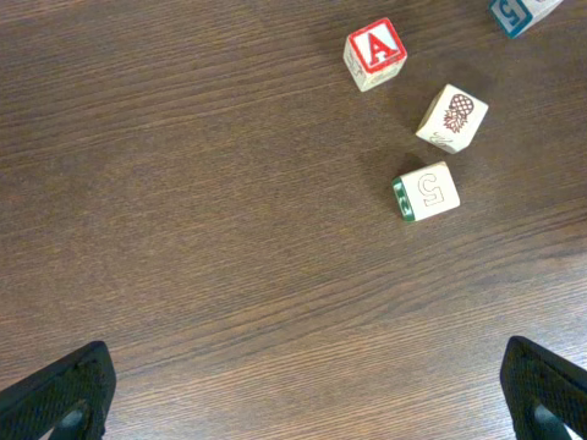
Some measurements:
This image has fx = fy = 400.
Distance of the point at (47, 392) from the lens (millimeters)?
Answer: 74 millimeters
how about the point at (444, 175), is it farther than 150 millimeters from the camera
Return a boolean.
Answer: true
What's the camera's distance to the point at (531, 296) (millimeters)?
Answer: 272 millimeters
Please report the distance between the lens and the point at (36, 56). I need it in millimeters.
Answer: 295 millimeters
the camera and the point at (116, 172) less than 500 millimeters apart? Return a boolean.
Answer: true
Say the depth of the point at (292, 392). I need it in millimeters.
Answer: 274 millimeters
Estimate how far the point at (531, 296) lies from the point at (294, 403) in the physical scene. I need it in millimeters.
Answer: 183 millimeters
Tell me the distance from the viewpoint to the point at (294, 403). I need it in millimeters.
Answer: 274 millimeters
